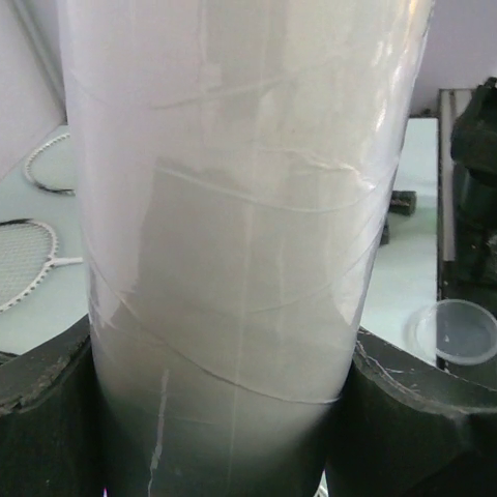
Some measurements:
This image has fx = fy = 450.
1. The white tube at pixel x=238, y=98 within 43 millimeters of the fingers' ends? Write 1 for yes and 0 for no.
0
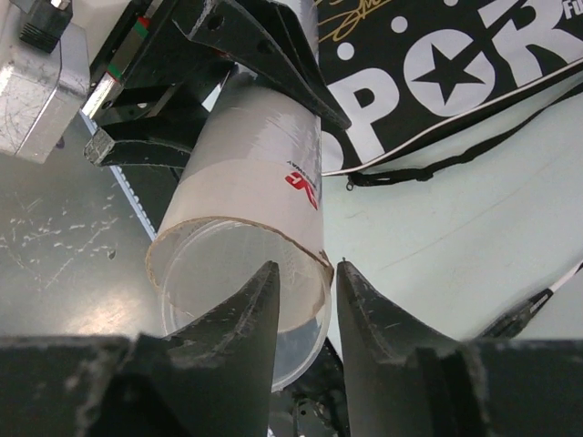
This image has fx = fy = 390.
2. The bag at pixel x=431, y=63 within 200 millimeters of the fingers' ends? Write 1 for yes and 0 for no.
0
